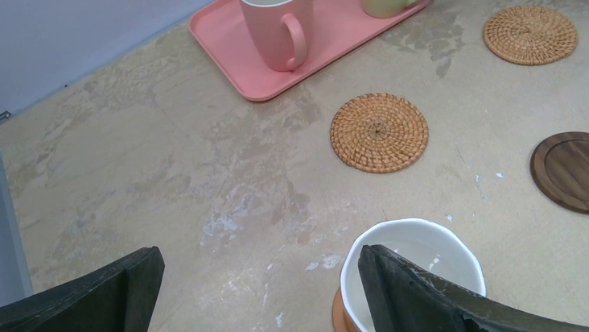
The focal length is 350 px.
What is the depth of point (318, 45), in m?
0.47
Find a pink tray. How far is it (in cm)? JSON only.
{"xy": [344, 26], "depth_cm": 47.3}
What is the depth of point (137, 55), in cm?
52.5
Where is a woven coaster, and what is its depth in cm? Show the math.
Position in the image: (378, 132)
Endpoints: (331, 133), (427, 133)
Apparent size = 427 - 331 = 96 px
Physical size: about 10.6 cm
Distance from the camera = focal length * physical size / apparent size = 350 * 10.6 / 96 = 38.6 cm
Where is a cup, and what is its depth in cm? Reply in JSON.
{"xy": [278, 19], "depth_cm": 37.0}
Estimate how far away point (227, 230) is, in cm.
37.1
